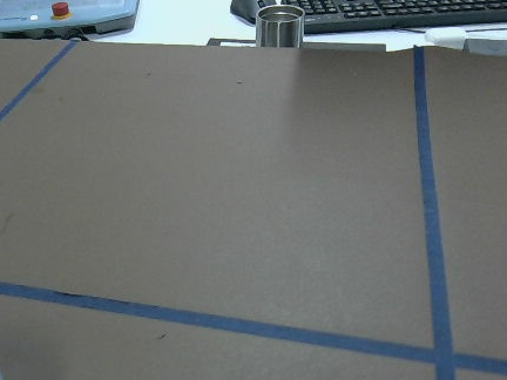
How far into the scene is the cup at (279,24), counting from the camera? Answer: Around 629 millimeters.
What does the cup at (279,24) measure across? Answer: 55 millimeters or so.
